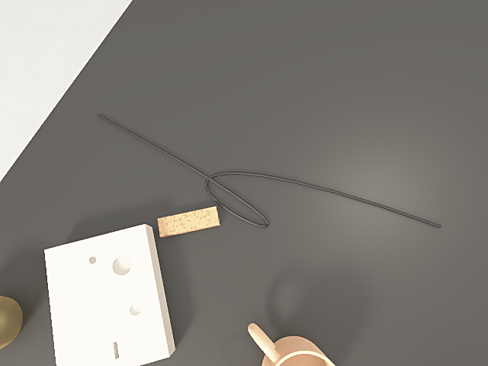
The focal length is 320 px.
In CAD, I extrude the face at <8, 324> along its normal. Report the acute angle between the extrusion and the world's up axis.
86 degrees
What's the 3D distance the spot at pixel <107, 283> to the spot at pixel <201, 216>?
13 centimeters
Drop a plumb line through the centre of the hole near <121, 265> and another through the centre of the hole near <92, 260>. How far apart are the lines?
4 centimeters
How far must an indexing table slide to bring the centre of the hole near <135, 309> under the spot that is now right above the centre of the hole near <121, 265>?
5 centimeters
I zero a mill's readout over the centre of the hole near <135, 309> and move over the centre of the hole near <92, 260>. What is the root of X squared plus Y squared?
8 centimeters
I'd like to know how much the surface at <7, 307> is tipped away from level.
85 degrees
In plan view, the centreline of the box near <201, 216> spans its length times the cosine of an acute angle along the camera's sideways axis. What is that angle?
12 degrees
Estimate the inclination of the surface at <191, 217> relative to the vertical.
90 degrees
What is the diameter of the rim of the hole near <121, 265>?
2 centimeters
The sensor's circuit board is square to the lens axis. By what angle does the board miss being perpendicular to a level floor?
75 degrees
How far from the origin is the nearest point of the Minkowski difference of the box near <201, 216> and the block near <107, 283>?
1 centimeter
